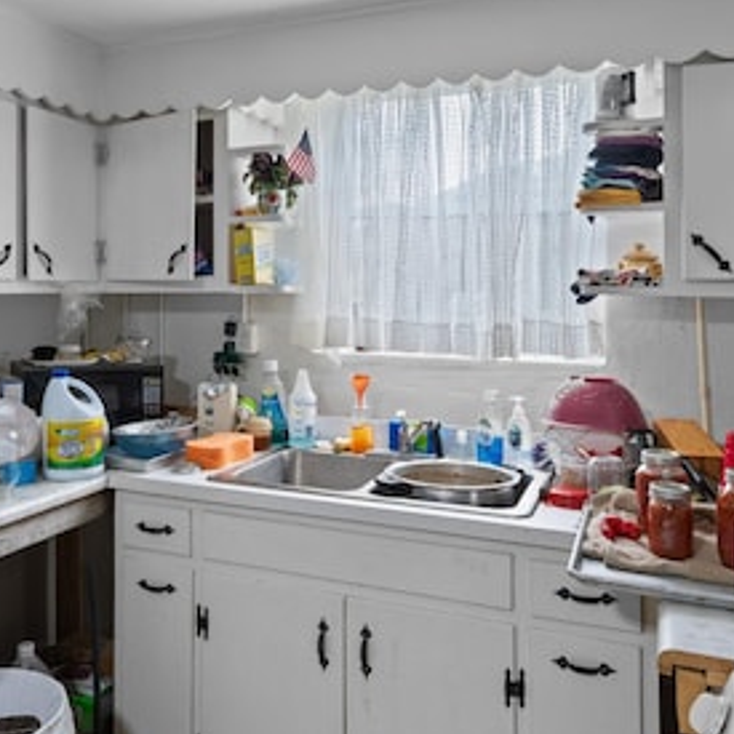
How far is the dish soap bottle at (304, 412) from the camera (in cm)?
245.5
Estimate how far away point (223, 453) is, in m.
2.227
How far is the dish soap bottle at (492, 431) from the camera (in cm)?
225.2
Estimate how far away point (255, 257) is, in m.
2.498
